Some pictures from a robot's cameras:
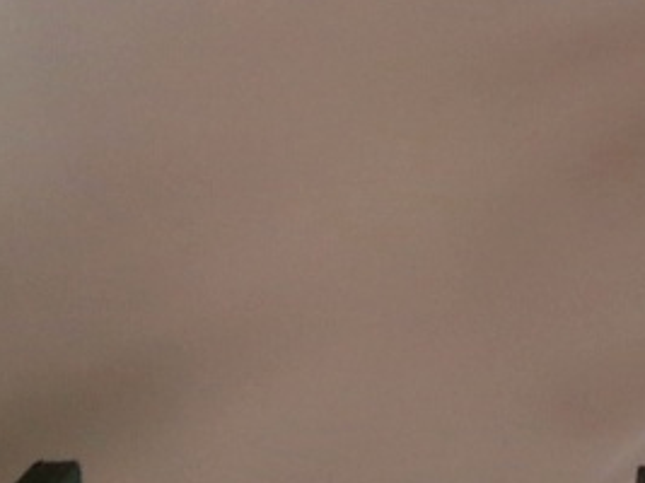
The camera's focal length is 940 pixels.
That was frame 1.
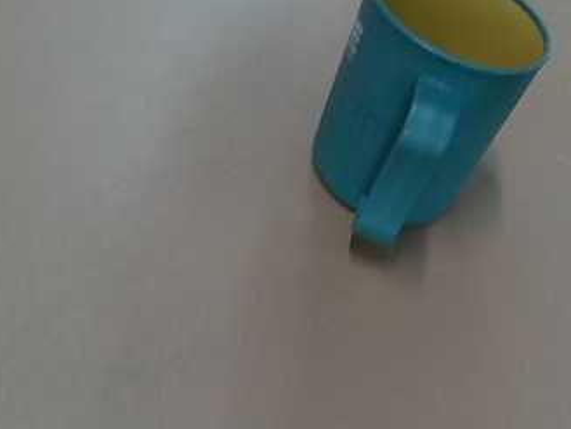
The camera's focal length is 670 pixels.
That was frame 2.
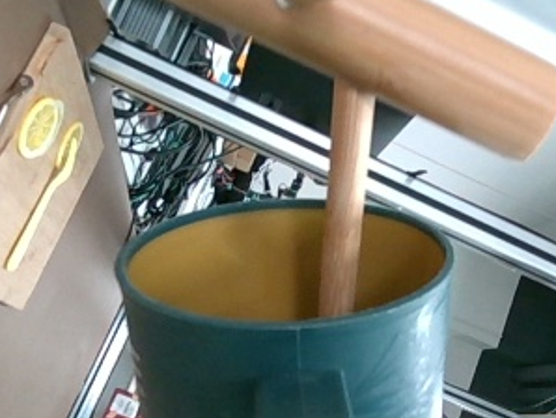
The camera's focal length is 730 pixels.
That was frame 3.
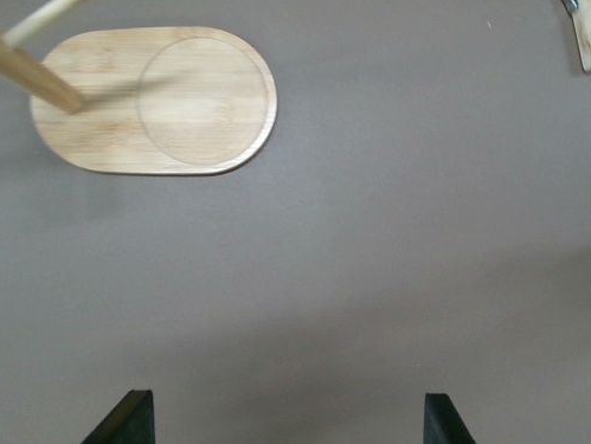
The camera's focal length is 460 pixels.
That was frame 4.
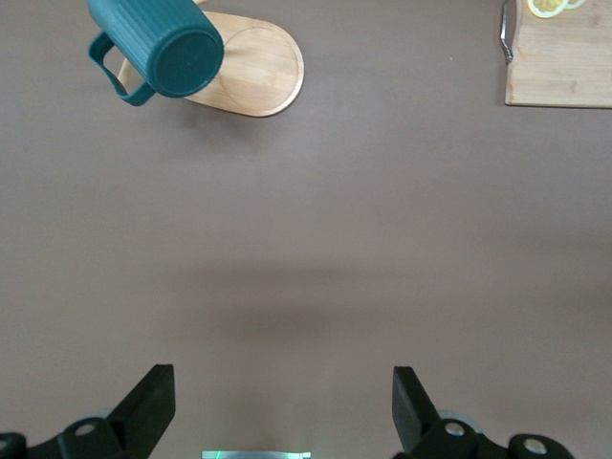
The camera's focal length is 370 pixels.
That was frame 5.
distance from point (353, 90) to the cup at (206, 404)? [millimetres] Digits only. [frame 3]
77
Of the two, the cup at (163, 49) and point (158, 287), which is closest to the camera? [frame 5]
cup at (163, 49)
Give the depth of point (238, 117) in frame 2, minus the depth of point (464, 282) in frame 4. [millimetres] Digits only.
-112
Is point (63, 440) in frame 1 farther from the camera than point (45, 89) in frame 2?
yes
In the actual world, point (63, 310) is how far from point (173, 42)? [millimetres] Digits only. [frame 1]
182
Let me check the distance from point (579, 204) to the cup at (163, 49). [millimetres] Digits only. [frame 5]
654
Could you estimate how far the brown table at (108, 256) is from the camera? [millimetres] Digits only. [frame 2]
264
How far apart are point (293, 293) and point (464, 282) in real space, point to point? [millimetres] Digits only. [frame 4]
171
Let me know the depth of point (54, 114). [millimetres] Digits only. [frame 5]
564
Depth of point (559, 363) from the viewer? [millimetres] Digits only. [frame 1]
808
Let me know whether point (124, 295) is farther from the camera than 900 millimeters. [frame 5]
no
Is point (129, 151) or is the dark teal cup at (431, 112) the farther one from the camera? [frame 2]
point (129, 151)
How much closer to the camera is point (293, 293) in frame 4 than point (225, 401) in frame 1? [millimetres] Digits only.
234
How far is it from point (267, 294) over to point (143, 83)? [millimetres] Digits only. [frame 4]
226
